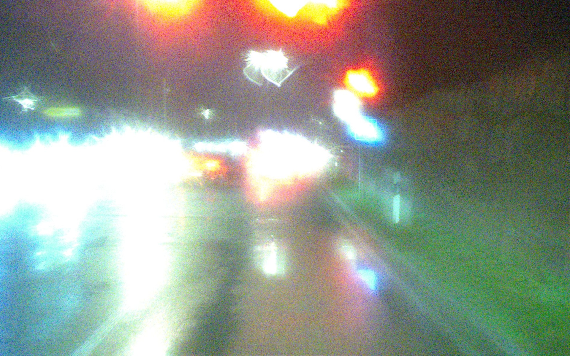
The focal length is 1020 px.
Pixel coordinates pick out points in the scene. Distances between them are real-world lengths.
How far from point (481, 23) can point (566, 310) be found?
2452 cm

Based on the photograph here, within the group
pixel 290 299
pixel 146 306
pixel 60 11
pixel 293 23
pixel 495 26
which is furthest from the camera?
pixel 60 11

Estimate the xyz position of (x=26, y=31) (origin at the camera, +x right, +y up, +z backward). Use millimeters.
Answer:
(-9415, 5244, -37385)

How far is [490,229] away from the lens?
13.9 metres

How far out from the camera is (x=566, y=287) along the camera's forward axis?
9787 mm

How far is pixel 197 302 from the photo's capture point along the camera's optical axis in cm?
1041

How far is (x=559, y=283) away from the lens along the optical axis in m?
10.1

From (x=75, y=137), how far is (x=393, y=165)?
567 inches

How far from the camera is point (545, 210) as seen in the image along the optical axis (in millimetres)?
11039

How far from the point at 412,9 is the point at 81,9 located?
14.6 m

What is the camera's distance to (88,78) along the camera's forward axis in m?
38.0

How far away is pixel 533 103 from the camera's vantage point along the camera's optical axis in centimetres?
1208

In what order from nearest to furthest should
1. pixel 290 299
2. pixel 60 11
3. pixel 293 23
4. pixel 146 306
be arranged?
1. pixel 146 306
2. pixel 290 299
3. pixel 293 23
4. pixel 60 11

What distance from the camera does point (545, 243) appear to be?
1117cm

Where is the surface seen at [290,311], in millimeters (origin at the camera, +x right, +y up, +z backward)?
(74, -1326, -9921)

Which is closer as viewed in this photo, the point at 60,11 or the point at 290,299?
the point at 290,299

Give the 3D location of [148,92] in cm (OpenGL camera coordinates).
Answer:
(-509, 309, -3846)

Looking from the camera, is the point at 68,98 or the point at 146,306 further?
the point at 68,98

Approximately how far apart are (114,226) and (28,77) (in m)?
6.34

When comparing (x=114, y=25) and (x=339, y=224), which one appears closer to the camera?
(x=339, y=224)

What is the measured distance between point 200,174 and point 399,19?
560 inches

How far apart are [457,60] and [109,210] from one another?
14.1 metres

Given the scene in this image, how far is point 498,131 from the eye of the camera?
14070 mm
